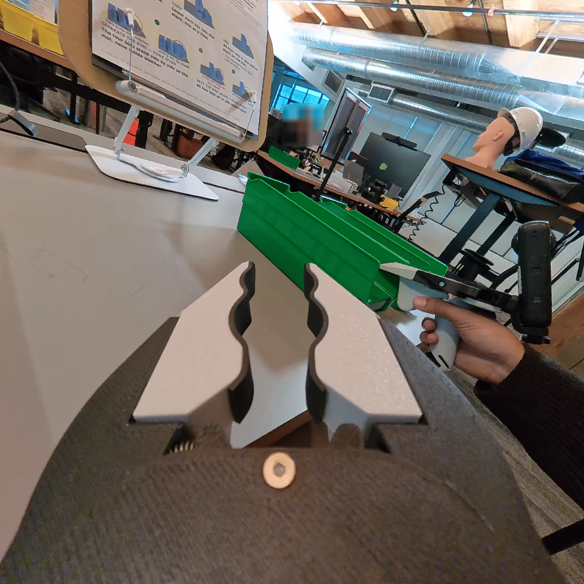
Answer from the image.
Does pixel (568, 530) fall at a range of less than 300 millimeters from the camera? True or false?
False.

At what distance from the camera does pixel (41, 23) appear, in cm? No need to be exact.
About 111 centimeters.

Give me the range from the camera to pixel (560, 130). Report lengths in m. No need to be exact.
About 4.81 meters.

